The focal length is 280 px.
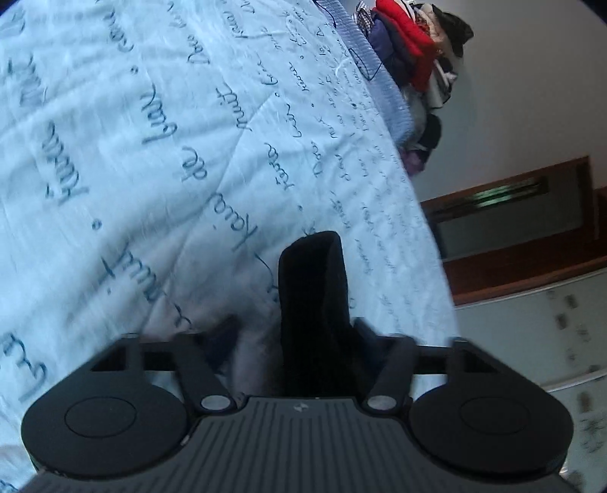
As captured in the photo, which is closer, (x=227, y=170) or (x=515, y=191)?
(x=227, y=170)

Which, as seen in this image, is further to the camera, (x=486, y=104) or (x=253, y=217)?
(x=486, y=104)

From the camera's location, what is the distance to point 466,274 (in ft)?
7.12

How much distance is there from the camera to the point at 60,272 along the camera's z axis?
87 millimetres

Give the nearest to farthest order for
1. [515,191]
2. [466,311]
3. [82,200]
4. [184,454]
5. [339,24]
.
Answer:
1. [184,454]
2. [82,200]
3. [339,24]
4. [466,311]
5. [515,191]

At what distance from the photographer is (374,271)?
33.5 centimetres

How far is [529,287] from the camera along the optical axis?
4.330 ft

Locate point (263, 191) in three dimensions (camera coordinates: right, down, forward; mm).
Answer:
(-29, -46, 202)

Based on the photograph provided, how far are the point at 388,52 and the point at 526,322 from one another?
5.659ft

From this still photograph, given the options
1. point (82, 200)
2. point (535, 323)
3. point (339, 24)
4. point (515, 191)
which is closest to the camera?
point (82, 200)

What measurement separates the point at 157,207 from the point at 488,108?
2.58 metres

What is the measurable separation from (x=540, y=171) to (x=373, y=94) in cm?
215.4

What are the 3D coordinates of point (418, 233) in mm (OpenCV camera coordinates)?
(252, -48, 583)

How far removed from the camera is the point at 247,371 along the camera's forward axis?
0.16 metres

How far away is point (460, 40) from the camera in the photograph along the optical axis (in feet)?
4.46

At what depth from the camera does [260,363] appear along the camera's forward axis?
0.543 feet

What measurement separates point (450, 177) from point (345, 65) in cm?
213.7

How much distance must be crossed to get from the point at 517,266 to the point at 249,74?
2.36 m

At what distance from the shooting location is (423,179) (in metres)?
2.33

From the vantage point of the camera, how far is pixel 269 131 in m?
0.22

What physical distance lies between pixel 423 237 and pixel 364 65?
0.68 m

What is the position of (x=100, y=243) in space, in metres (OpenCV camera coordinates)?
(-0.091, -0.006, 0.105)

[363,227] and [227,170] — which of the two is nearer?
[227,170]
